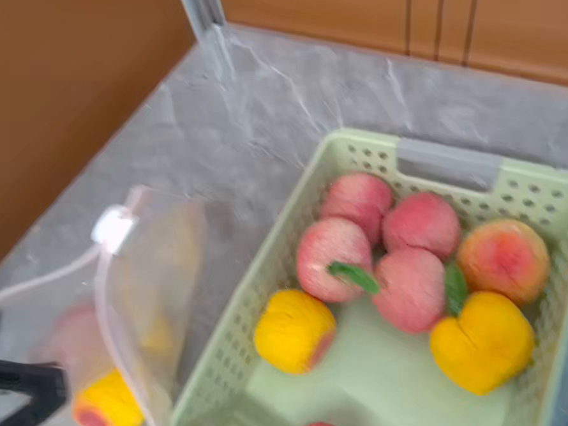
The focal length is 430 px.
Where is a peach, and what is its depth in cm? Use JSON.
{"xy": [503, 252], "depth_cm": 31.5}
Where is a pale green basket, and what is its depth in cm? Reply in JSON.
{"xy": [376, 388], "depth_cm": 34.9}
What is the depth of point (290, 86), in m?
0.572
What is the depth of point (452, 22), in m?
0.498
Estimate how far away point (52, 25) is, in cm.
54.7
